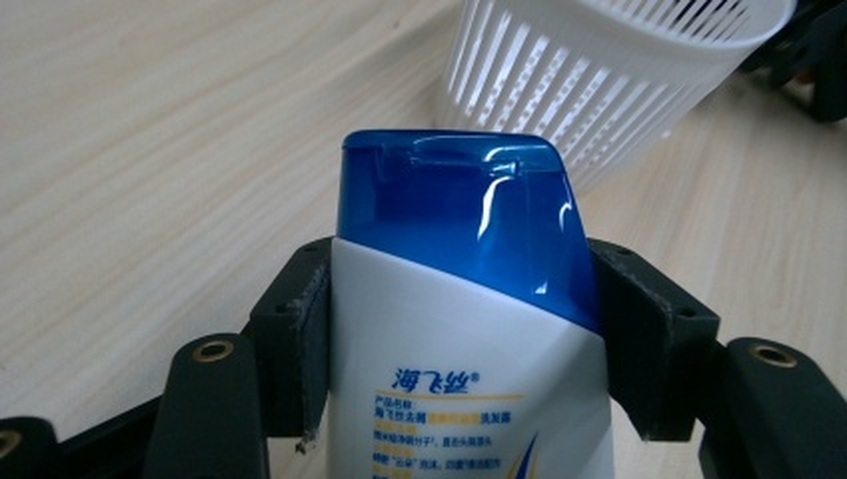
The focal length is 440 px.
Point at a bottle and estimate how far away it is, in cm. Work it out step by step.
Position in the image: (468, 394)
Edge pixels: (334, 304), (596, 304)
Apparent span = 596 - 334 = 262 px
True span: about 4.8 cm
Distance from the camera = focal length * true span / apparent span = 440 * 4.8 / 262 = 8.1 cm
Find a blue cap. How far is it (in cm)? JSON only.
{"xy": [456, 202], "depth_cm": 7.6}
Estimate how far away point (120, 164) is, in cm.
18.2
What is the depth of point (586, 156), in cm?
19.7
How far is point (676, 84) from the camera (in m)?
0.159
